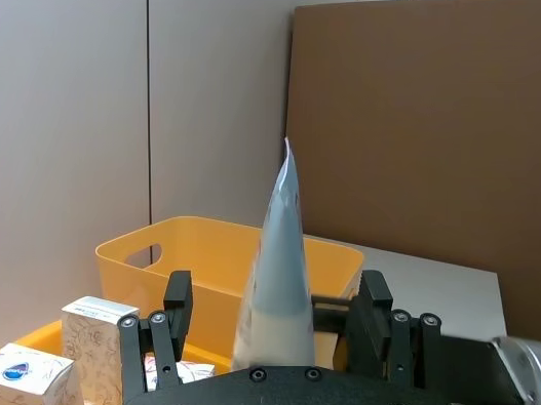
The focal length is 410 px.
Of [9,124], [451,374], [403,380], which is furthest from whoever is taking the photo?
[9,124]

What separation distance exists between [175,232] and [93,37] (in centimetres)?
29.2

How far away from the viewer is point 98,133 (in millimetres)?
489

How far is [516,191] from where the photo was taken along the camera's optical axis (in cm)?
74.1

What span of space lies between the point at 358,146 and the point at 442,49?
23.9 cm

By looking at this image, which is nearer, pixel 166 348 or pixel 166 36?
pixel 166 348

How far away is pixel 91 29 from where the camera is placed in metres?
0.457

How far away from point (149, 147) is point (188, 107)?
10.4 cm

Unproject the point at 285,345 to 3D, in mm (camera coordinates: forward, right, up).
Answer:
(163, 6, -58)

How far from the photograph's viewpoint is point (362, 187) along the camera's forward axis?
2.894 ft

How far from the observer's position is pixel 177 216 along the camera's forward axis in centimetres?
62.8

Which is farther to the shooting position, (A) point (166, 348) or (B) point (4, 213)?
(B) point (4, 213)

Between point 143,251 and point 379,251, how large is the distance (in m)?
0.508

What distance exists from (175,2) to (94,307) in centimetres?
43.0

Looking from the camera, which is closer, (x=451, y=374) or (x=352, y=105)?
(x=451, y=374)

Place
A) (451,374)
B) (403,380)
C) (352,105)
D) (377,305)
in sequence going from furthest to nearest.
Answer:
1. (352,105)
2. (451,374)
3. (377,305)
4. (403,380)

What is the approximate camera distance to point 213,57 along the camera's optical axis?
2.198 feet

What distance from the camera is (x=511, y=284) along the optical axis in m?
0.780

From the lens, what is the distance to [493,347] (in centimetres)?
25.0

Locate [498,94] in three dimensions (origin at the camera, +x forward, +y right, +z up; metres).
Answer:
(0.722, 0.404, 0.191)

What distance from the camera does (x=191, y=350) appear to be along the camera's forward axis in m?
0.379

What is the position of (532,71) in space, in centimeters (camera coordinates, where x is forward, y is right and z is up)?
(69.0, 44.4, 22.3)

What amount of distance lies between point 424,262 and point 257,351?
0.742 meters
